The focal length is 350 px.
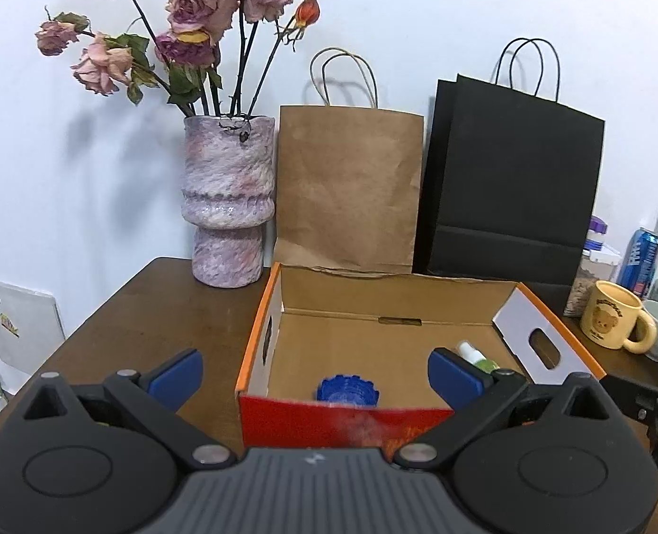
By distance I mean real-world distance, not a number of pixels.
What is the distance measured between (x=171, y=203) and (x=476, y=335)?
0.53m

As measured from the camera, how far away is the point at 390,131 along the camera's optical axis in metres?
0.46

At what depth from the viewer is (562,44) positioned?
42.0cm

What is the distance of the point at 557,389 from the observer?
83 millimetres

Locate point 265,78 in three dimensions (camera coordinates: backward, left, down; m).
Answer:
(-0.484, 0.096, -0.291)

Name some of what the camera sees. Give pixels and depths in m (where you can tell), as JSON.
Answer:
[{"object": "bottle", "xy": [475, 354]}, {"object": "brown paper bag", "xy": [349, 185], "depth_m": 0.481}, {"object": "black paper bag", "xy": [515, 176], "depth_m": 0.419}, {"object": "open cardboard box", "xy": [394, 299], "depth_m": 0.448}]

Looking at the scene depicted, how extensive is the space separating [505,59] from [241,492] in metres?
0.62

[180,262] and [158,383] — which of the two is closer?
[158,383]

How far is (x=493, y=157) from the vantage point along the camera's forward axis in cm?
41.3

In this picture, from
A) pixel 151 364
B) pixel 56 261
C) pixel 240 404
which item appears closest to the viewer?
pixel 240 404

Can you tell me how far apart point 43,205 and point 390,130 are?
0.72 m

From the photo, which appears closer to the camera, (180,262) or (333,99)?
(333,99)

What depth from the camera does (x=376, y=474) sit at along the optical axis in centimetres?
5.4

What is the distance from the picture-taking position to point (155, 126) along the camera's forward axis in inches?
20.40

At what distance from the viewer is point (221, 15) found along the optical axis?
11.26 inches

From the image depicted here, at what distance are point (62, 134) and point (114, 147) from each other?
0.15 m

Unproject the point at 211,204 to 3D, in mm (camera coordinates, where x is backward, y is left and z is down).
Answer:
(-435, 151, -81)

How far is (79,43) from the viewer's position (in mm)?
445
